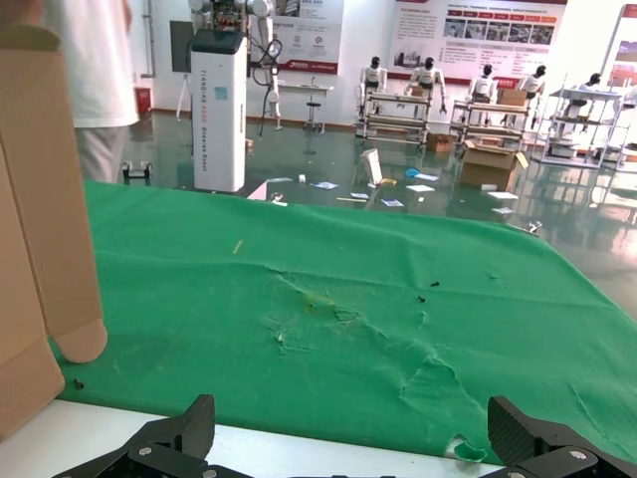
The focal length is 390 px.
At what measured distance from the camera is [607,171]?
568.3 centimetres

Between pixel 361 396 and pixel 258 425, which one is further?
pixel 361 396

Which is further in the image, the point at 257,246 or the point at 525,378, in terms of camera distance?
the point at 257,246

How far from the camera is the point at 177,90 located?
22.705 ft

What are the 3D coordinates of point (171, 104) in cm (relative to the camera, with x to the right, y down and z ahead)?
(-269.0, -247.9, 700.2)

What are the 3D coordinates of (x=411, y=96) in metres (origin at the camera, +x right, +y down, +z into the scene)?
(1.526, -2.439, 6.527)

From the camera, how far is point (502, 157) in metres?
4.22

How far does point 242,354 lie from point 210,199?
496 millimetres

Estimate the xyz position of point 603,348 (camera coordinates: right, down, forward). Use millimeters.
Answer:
(327, 123, 445)

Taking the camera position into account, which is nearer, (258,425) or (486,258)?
(258,425)

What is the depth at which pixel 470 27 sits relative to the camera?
20.274 feet

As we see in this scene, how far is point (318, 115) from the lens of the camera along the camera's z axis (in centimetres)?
703.6

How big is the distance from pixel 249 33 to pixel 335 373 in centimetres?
262.6

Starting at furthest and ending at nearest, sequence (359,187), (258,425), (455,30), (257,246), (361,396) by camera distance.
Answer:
(455,30), (359,187), (257,246), (361,396), (258,425)

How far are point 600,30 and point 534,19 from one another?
927 mm

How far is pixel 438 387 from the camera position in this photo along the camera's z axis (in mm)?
365

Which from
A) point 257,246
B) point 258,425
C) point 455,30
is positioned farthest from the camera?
point 455,30

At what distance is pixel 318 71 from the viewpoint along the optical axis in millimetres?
6797

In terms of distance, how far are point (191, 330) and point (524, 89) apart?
7.19m

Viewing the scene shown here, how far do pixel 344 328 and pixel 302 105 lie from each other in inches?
278.53

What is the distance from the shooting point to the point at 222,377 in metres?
0.35

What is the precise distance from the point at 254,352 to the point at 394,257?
31.1 centimetres

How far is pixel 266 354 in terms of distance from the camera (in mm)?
390
